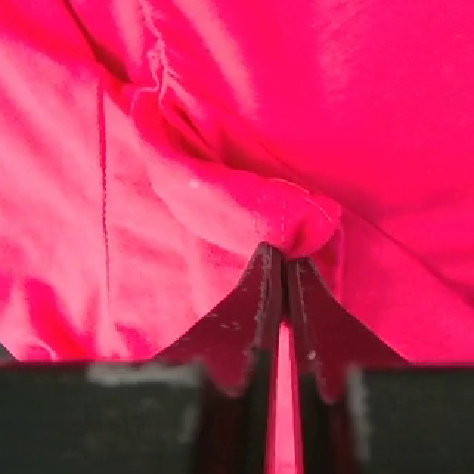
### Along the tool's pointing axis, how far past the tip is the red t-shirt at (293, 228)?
About 0.6 cm along the axis.

